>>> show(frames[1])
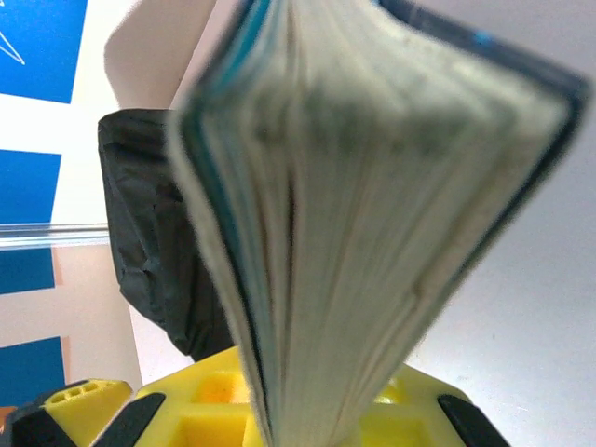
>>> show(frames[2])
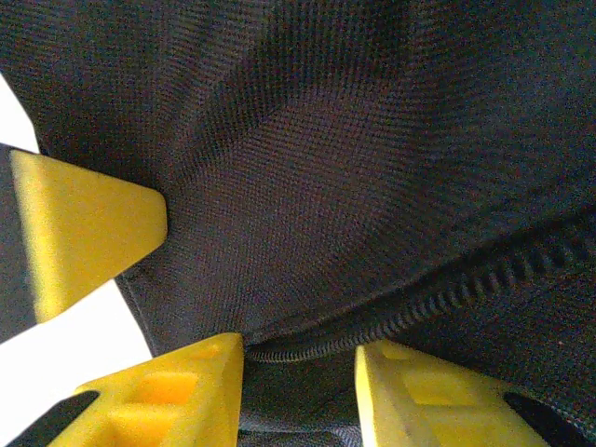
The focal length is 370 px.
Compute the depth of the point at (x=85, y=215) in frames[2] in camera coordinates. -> Around 8.3cm
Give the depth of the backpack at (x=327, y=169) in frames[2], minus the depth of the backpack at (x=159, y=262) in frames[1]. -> -34.3cm
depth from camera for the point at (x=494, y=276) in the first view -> Around 20.9cm
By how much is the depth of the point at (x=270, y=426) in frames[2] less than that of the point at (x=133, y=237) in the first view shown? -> 34.2cm
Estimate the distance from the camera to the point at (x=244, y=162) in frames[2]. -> Around 8.8cm
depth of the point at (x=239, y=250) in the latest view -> Around 9.6cm
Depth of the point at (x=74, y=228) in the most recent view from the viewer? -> Around 8.0cm
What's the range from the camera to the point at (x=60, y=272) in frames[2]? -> Around 7.8cm
